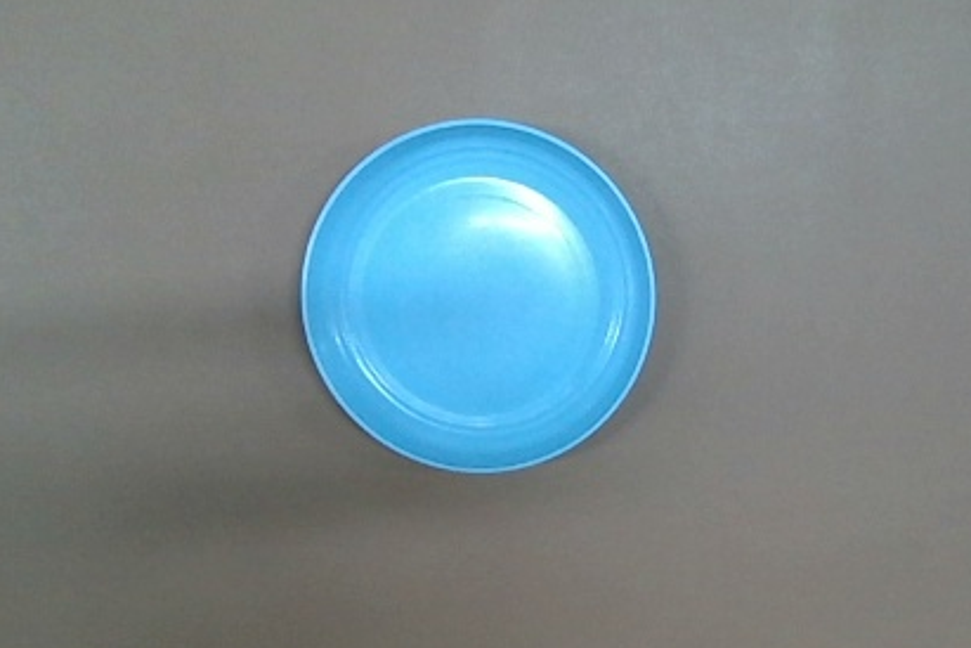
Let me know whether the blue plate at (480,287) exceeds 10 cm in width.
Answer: Yep.
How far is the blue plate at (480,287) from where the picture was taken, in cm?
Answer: 52.8 cm.
